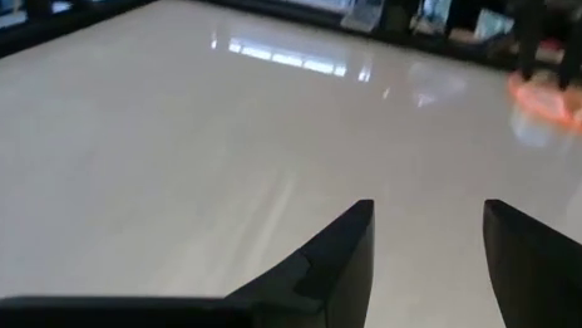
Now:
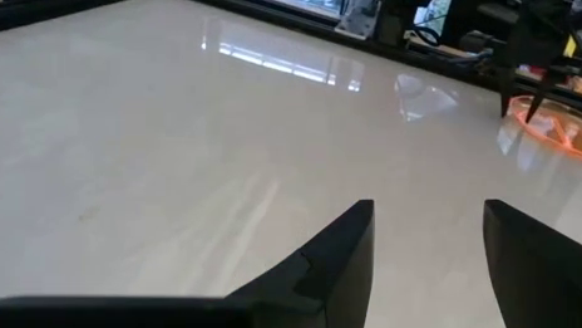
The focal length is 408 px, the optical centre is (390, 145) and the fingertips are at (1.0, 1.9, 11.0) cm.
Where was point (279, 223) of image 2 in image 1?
[299, 214]
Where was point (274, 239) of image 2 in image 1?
[294, 230]
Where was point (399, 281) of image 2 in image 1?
[405, 274]
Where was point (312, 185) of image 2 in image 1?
[329, 176]
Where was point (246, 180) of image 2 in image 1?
[265, 175]
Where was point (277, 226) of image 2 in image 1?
[298, 218]
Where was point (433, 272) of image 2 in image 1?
[440, 266]
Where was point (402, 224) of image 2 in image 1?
[410, 216]
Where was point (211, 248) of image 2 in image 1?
[236, 241]
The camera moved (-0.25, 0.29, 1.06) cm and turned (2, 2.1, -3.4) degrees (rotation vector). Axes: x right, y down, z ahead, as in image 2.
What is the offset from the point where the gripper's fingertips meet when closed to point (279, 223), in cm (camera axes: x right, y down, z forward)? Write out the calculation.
Same point in image 1: (299, 214)
Lens distortion: small
With the camera's turn undone = (299, 214) rotated by (-2, -2.1, 3.4) degrees = (278, 223)
Disparity in x = 278 − 279 = -1 px, too small to triangulate
Estimated depth ≈ 28.2 cm
Right of the camera = (x − centre x) × depth / focal length = (279 − 390) × 28.2 / 408 = -7.7 cm
Down from the camera = (y − centre y) × depth / focal length = (223 − 145) × 28.2 / 408 = 5.4 cm
Offset = (right, down, depth) − fingertips = (-7.7, 5.4, 28.2) − (1.0, 1.9, 11.0) = (-8.7, 3.5, 17.2) cm
Between the fingers? no
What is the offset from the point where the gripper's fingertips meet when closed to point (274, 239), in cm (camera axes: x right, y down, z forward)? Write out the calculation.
Same point in image 1: (294, 230)
Lens distortion: small
With the camera's turn undone = (294, 230) rotated by (-2, -2.1, 3.4) degrees = (272, 239)
Disparity in x = 272 − 274 = -2 px, too small to triangulate
Estimated depth ≈ 26.8 cm
Right of the camera = (x − centre x) × depth / focal length = (274 − 390) × 26.8 / 408 = -7.6 cm
Down from the camera = (y − centre y) × depth / focal length = (239 − 145) × 26.8 / 408 = 6.2 cm
Offset = (right, down, depth) − fingertips = (-7.6, 6.2, 26.8) − (1.0, 1.9, 11.0) = (-8.6, 4.3, 15.8) cm
Between the fingers? no
